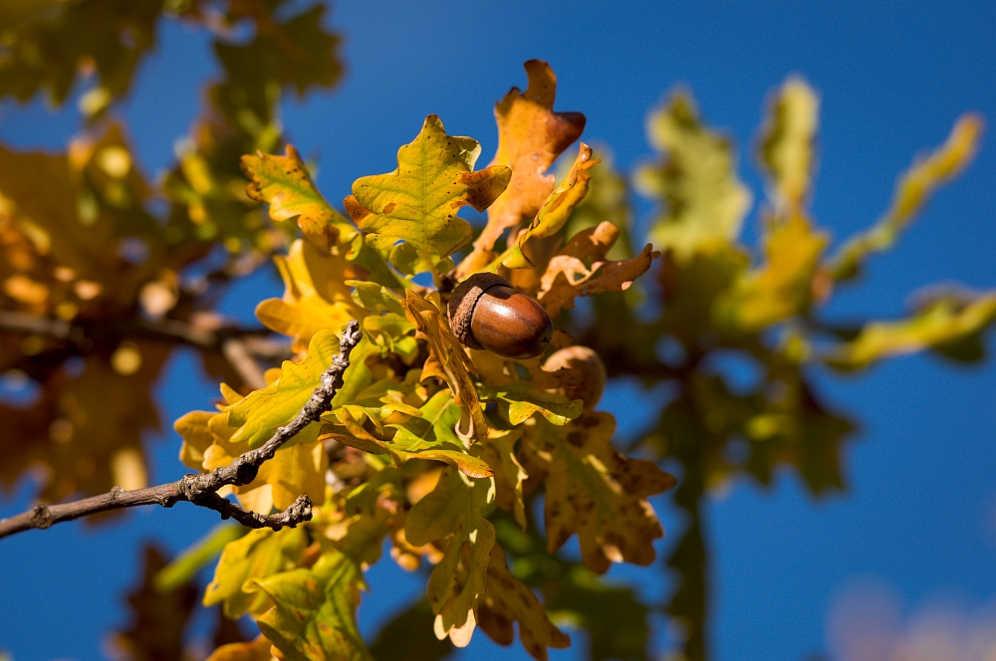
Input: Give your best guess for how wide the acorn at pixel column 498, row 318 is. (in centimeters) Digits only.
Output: 1.6
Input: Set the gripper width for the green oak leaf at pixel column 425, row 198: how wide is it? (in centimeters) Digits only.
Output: 3.3
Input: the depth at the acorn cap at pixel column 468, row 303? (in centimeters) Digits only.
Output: 30.7
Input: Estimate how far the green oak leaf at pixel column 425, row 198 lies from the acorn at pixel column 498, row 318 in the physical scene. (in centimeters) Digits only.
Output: 3.5
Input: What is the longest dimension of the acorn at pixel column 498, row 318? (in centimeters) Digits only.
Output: 2.4
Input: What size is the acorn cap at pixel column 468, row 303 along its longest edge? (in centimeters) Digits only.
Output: 1.6
